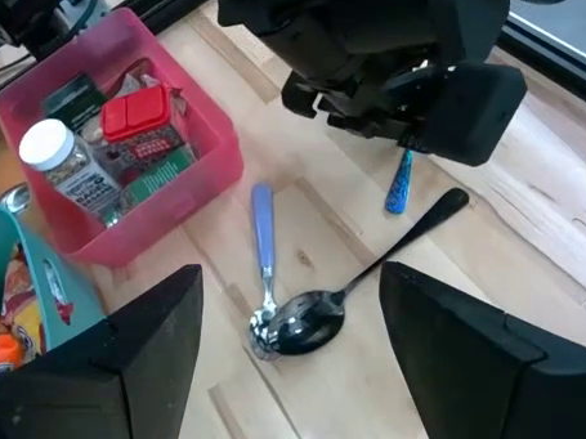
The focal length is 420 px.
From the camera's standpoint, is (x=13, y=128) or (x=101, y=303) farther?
(x=13, y=128)

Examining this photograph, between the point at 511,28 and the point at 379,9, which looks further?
the point at 511,28

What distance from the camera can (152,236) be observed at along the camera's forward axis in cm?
39.2

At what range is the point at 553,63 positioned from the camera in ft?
1.275

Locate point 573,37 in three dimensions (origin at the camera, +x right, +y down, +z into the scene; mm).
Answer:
(932, -606, 1460)

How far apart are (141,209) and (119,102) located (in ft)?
0.351

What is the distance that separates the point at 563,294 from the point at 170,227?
32.9cm

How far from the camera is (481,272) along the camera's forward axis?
339 mm

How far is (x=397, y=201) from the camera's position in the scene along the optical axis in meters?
0.373

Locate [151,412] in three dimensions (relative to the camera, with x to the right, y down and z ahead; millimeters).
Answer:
(-25, 34, 71)

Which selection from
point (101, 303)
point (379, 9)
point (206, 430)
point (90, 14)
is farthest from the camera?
point (90, 14)

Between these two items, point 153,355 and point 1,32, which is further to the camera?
point 1,32

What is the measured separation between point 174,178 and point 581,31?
5.370 feet

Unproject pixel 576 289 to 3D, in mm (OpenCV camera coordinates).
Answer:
(206, 51, 322)

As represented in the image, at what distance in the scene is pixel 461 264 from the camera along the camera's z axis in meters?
0.345

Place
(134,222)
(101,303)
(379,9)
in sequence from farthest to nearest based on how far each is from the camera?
(101,303) > (134,222) > (379,9)

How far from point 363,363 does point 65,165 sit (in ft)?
0.972

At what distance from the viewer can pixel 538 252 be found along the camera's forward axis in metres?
0.338

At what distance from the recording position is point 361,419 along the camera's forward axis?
1.022 feet

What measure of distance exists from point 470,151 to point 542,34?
0.225 m

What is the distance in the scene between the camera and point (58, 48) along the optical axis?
0.468m

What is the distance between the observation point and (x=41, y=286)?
273mm

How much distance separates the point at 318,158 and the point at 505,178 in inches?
6.37
